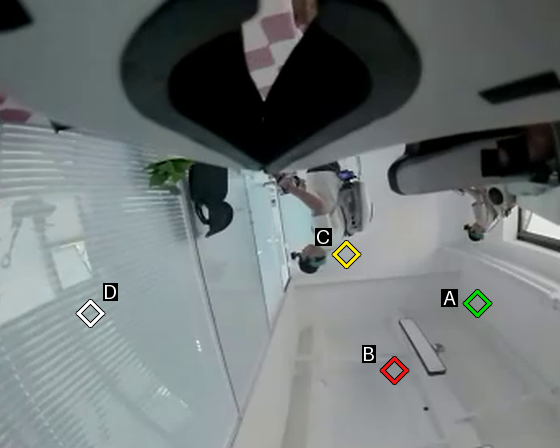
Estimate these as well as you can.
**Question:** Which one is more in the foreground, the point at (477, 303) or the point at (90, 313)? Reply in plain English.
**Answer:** The point at (90, 313), it seems.

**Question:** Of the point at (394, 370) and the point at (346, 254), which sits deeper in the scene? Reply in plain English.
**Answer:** The point at (346, 254), it's more distant.

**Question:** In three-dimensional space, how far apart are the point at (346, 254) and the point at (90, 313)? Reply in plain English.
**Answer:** It comes to 13.1 feet.

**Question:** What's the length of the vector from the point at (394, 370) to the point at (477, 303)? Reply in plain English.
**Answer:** ~6.3 feet

